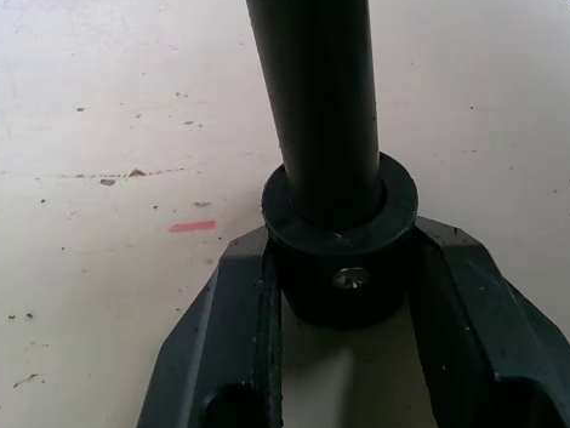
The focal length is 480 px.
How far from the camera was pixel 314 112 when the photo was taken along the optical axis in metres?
0.067

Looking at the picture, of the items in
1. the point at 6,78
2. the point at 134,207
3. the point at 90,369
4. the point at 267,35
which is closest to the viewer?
the point at 267,35

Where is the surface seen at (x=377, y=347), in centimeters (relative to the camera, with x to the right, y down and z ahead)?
(1.8, 2.6, 9.4)

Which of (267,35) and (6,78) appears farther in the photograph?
(6,78)

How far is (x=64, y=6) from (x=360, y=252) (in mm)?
177

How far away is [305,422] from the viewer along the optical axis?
87 mm

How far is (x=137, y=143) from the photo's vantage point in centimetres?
13.5

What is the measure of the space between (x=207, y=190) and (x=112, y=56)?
77 millimetres

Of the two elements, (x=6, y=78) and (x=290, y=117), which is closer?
(x=290, y=117)

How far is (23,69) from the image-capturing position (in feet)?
0.535

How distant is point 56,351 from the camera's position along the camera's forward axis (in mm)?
99

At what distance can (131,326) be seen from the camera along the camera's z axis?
100mm

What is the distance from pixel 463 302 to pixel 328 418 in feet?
0.119

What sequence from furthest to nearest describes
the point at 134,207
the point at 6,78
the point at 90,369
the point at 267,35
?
the point at 6,78 → the point at 134,207 → the point at 90,369 → the point at 267,35

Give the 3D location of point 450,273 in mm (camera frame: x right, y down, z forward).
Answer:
(24, 9, 70)

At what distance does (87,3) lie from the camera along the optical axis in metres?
0.189

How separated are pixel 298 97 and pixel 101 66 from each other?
121 millimetres

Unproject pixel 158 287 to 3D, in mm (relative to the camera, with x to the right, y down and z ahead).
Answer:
(-28, 16, 105)

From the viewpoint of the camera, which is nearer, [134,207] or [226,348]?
[226,348]

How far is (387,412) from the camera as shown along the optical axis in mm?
86

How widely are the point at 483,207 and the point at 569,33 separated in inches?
3.56

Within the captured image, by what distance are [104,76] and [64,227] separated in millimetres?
63

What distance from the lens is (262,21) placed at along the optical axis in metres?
0.061
